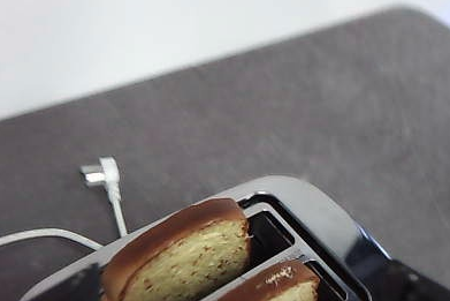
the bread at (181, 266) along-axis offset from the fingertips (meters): 0.17
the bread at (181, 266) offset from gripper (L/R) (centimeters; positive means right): -4
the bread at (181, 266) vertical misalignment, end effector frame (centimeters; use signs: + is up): -10
